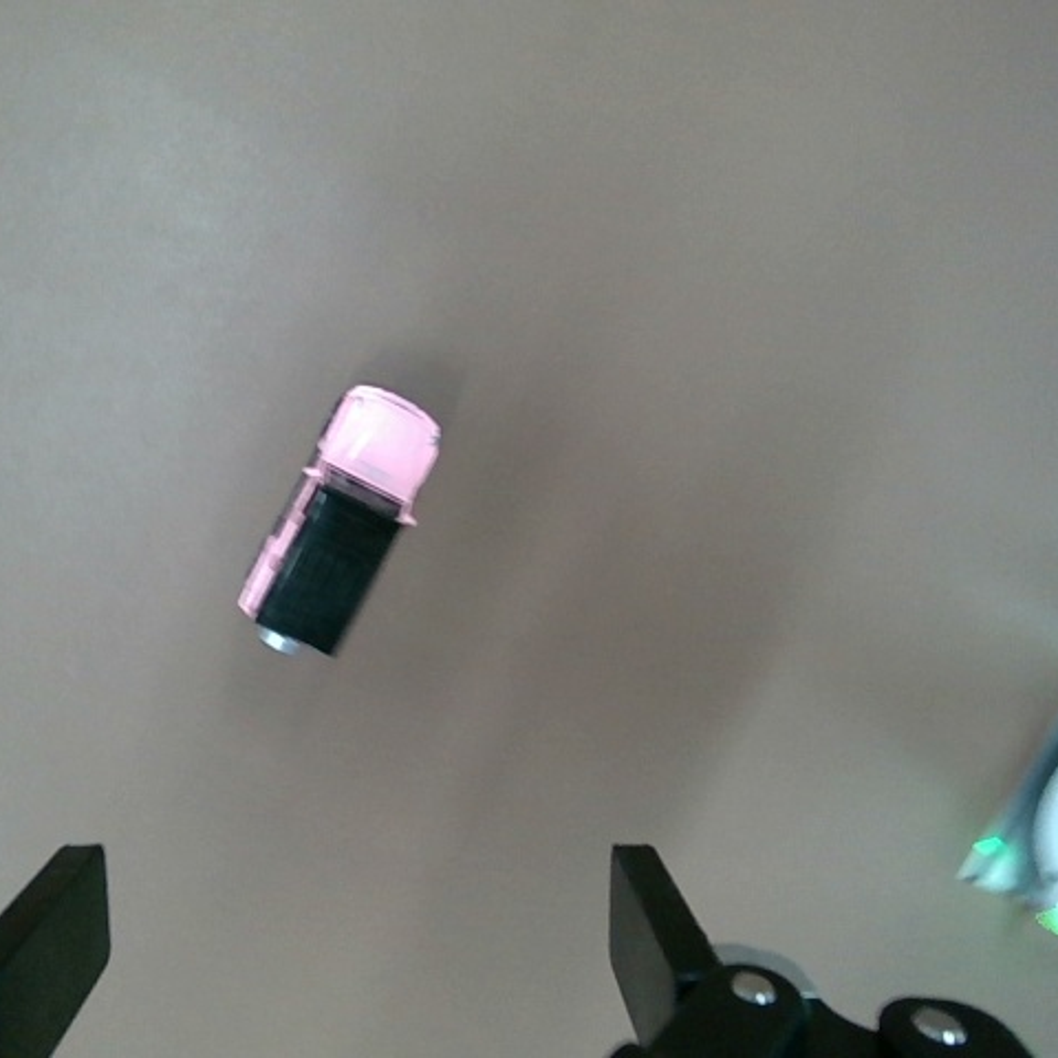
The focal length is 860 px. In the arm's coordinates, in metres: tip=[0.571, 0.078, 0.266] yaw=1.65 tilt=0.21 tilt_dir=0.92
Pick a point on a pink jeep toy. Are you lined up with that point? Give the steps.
Pink jeep toy: pixel (322, 556)
Going straight down, the gripper lands at: (310, 563)
Error right in the image ~ 0.005 m
Error up in the image ~ 0.004 m
Image right, in the arm's axes = (cos(yaw), sin(yaw)) = (cos(1.65), sin(1.65)) = (-0.079, 0.997)
Image up, in the arm's axes = (-sin(yaw), cos(yaw)) = (-0.997, -0.079)
Move = error right * image right + error up * image up = 0.005 * (-0.079, 0.997) + 0.004 * (-0.997, -0.079) = (-0.004, 0.005) m
Target = tip + move = (0.571, 0.078) + (-0.004, 0.005) = (0.567, 0.083) m
Length of the move = sqrt((-0.004)**2 + 0.005**2) = 0.006 m
Lined up (within 0.02 m)? 0.006 < 0.02, so yes
